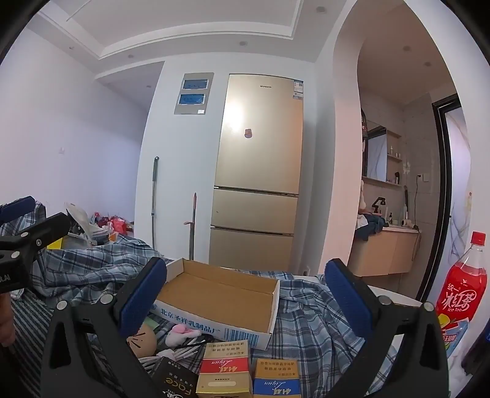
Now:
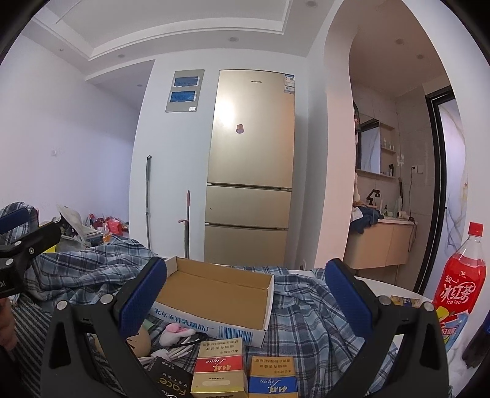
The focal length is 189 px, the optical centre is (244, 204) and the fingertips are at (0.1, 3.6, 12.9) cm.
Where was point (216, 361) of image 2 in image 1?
[222, 362]
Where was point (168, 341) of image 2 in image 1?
[174, 342]
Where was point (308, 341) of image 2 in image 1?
[312, 345]
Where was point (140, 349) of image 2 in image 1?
[145, 349]
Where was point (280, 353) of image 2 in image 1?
[284, 356]
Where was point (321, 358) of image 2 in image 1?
[324, 362]
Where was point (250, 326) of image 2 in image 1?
[255, 329]
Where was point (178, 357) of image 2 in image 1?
[184, 358]
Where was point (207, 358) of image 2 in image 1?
[213, 359]
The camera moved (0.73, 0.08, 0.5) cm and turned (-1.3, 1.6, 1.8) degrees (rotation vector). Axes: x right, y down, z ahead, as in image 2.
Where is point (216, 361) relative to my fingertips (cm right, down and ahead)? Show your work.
Same point in image 1: (222, 362)
Lens distortion: too large to triangulate
Estimated depth ≈ 15.8 cm
Right of the camera ≈ -3.1 cm
Down from the camera ≈ 17.9 cm
Offset = (right, down, depth) − fingertips = (-3.1, 17.9, 15.8) − (0.1, 3.6, 12.9) = (-3.2, 14.3, 2.9) cm
Between the fingers? no
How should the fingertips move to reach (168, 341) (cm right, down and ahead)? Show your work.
Same point in image 1: (174, 342)
Lens distortion: too large to triangulate
Estimated depth ≈ 17.9 cm
Right of the camera ≈ -9.6 cm
Down from the camera ≈ 17.5 cm
Offset = (right, down, depth) − fingertips = (-9.6, 17.5, 17.9) − (0.1, 3.6, 12.9) = (-9.7, 13.9, 5.0) cm
Between the fingers? no
